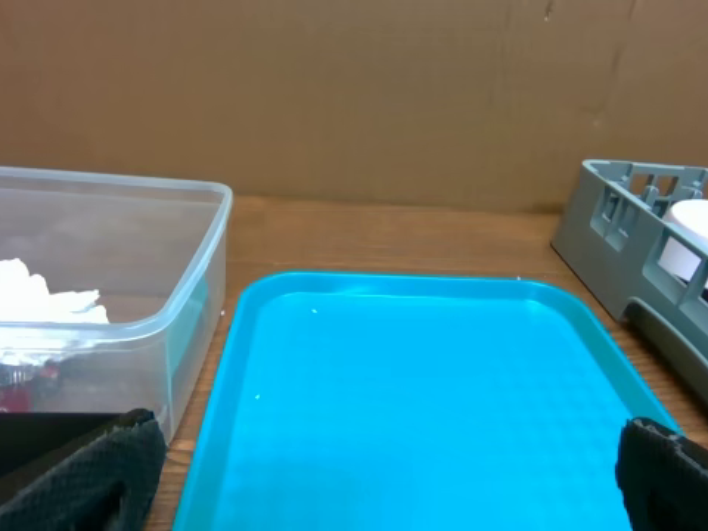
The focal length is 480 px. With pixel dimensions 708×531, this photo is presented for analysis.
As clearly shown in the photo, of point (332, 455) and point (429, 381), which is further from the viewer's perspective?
point (429, 381)

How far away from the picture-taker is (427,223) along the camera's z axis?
0.597 m

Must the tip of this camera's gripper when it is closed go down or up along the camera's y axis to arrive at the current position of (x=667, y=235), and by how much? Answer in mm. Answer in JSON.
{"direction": "up", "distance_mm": 60}

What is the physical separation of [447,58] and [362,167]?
0.167 meters

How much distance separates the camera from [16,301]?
13.44 inches

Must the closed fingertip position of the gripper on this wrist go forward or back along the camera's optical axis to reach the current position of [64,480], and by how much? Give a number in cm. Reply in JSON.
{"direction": "back", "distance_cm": 2.3}

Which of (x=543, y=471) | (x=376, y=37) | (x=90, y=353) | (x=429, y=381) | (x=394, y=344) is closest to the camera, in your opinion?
(x=90, y=353)

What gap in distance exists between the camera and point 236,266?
0.478m

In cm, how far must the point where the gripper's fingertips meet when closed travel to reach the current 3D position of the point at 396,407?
24.0

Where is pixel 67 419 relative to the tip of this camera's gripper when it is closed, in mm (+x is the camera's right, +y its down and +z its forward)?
(-139, 37, 135)

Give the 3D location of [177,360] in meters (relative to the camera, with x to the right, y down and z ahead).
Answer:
(-0.097, 0.053, 0.272)

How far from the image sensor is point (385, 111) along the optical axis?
0.587 m

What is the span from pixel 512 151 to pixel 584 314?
279 mm

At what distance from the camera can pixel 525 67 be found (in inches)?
21.98

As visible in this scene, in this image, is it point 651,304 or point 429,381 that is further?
point 651,304

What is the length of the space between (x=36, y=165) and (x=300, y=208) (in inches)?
13.22

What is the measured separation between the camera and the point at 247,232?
0.543 metres

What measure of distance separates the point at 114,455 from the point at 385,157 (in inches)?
22.26

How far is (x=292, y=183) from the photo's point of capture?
0.635 m

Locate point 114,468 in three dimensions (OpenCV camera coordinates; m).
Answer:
(-0.040, 0.034, 0.083)

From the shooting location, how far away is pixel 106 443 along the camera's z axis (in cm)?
8.1

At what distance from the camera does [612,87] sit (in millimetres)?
569

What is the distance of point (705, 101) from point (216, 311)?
0.640m

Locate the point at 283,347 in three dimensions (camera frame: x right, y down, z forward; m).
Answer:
(-0.053, 0.063, 0.374)

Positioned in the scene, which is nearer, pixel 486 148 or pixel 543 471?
pixel 543 471

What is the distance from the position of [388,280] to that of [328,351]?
10.2 centimetres

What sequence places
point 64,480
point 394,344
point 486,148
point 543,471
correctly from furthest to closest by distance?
1. point 486,148
2. point 394,344
3. point 543,471
4. point 64,480
